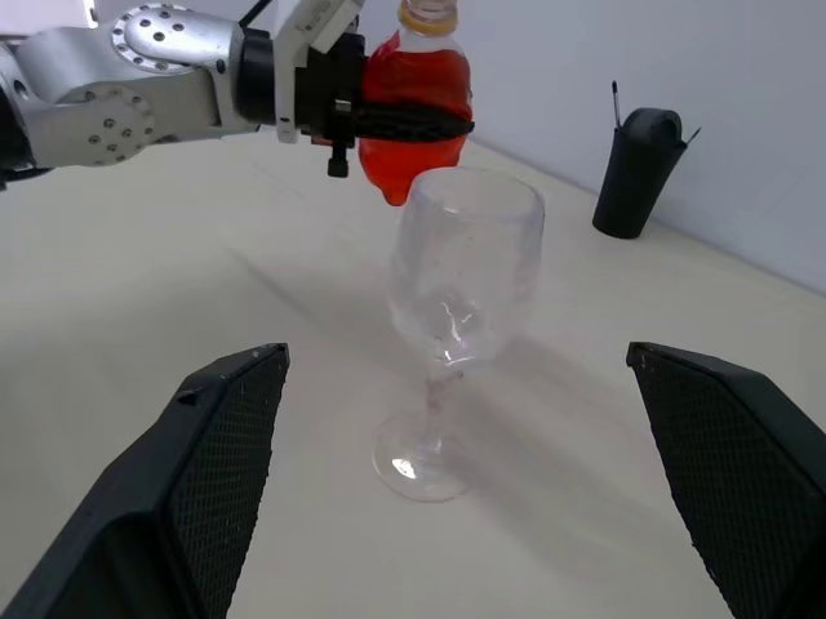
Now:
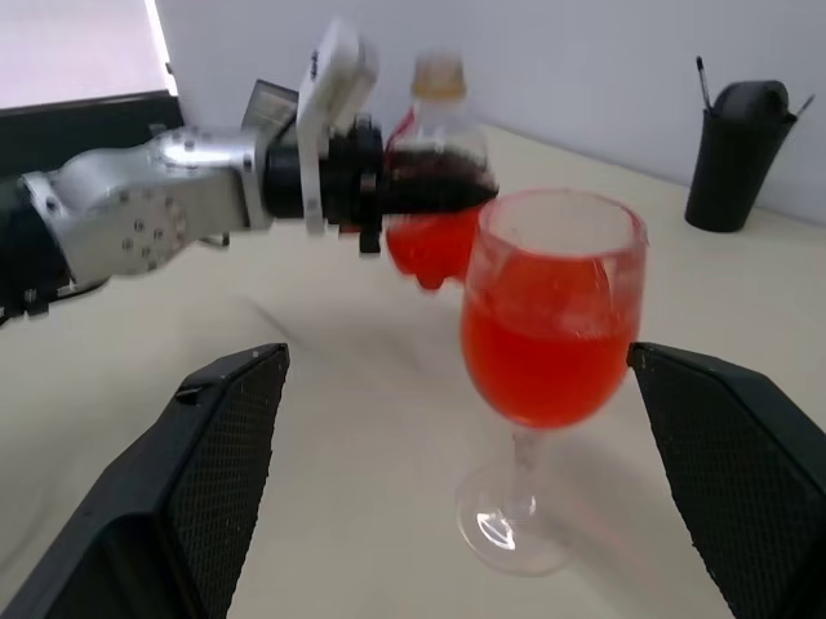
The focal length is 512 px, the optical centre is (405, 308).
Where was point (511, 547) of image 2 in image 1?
[417, 478]
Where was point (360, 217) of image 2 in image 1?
moved
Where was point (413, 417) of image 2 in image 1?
[338, 370]
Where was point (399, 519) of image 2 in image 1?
[320, 453]
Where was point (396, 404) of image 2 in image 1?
[323, 358]
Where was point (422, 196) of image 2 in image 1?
moved
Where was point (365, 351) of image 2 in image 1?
[296, 310]
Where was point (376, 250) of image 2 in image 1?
moved
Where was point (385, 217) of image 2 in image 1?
moved
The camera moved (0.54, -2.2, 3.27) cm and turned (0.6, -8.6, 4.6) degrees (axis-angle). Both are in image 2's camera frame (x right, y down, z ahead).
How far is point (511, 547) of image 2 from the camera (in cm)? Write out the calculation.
In image 1: (417, 478)
Lens distortion: small
Corrected for the turn = (417, 478) rotated by (-0.6, 8.6, -4.6) degrees = (509, 482)
Disparity in y = 482 - 547 = -65 px
Pixels from centre = 482 - 308 = 174 px
Depth = (focal length · move down - pixels from centre · move ahead) / disparity = (512 · (-2.2) - 174 · 3.27) / (-65) = (-1126.4 - 568.98) / (-65) = -1695.38 / (-65) = 26.1 cm
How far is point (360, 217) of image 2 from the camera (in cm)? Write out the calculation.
In image 1: it moved, so can't triangulate
Depth ≈ 30.5 cm
